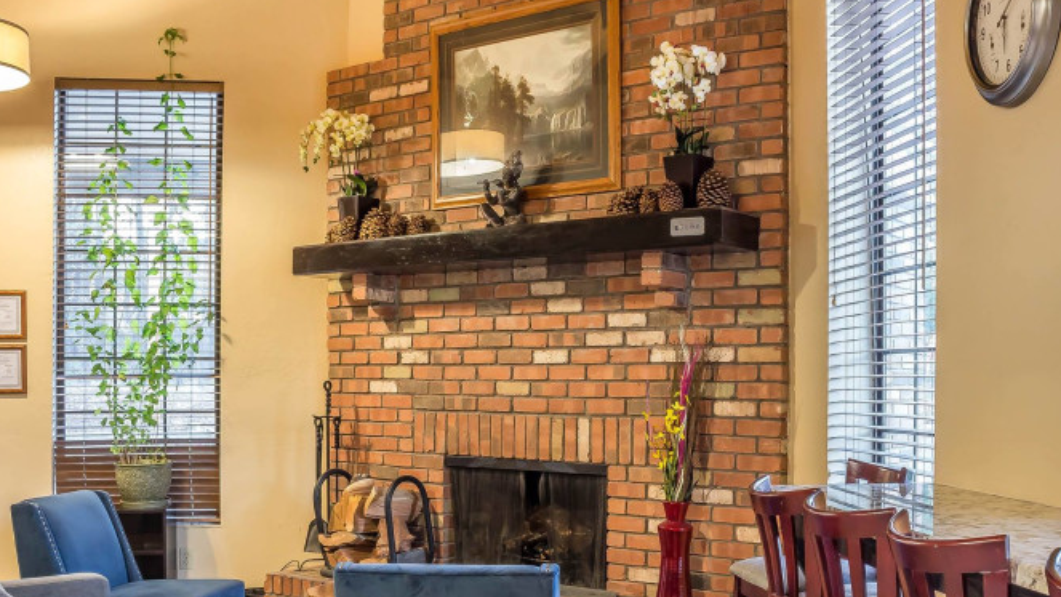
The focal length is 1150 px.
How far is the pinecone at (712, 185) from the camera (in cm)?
440.6
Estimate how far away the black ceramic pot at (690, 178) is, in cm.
443.8
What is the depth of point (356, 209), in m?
5.46
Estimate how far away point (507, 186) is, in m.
4.99
